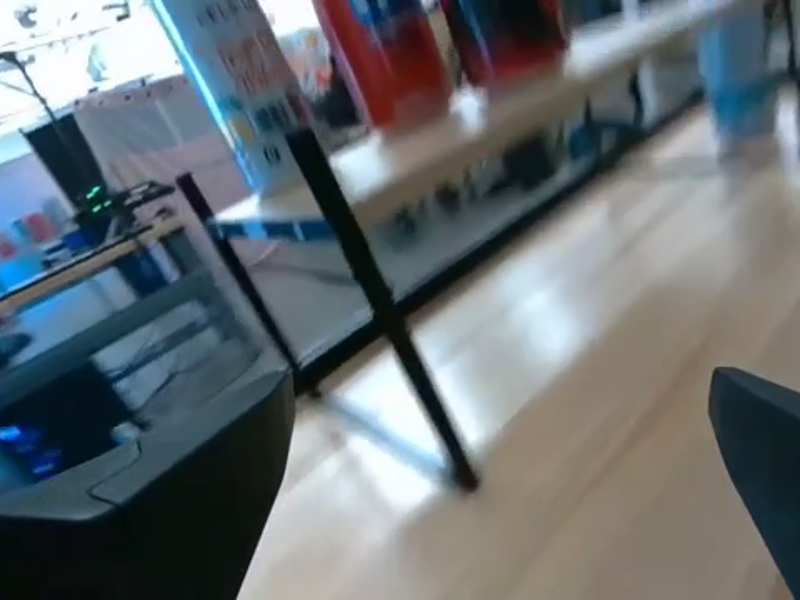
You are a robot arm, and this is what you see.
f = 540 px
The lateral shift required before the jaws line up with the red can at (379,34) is 5.5 cm to the left.
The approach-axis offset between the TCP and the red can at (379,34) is 26.3 cm.
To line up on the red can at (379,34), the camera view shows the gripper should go up.
